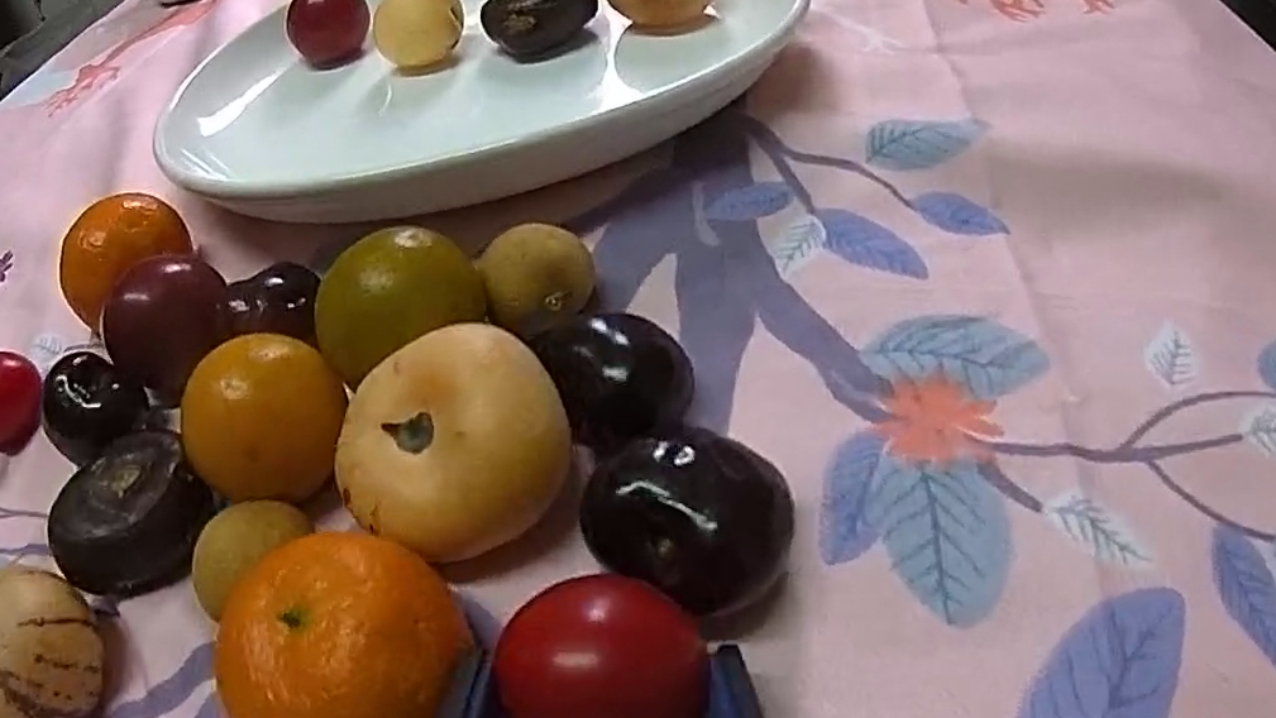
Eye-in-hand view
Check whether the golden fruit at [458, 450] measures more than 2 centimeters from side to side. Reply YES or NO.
YES
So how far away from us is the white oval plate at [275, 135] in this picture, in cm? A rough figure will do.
approximately 27 centimeters
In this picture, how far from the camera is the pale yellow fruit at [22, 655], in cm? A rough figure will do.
approximately 12 centimeters
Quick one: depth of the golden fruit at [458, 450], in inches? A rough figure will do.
approximately 5 inches
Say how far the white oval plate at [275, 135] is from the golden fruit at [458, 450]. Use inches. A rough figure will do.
approximately 9 inches
